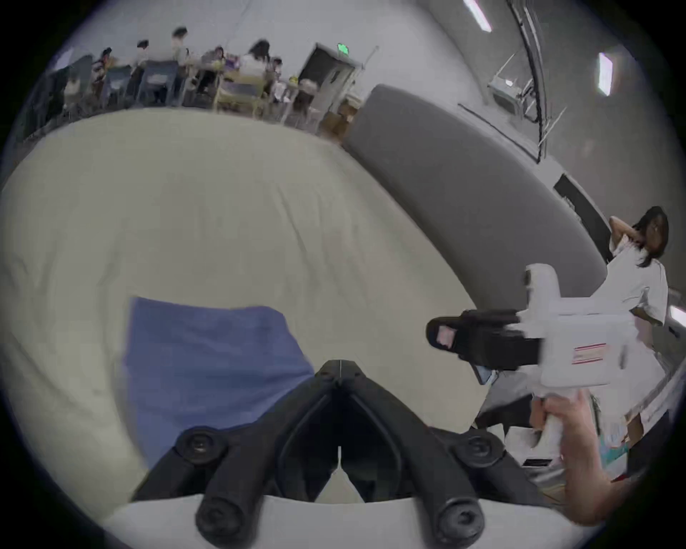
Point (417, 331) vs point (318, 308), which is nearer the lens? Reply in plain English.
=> Going with point (318, 308).
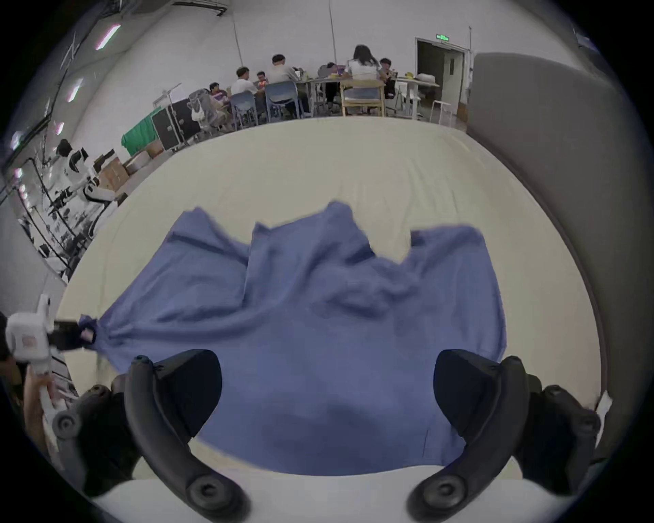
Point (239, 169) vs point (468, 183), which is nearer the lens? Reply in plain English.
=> Going with point (468, 183).
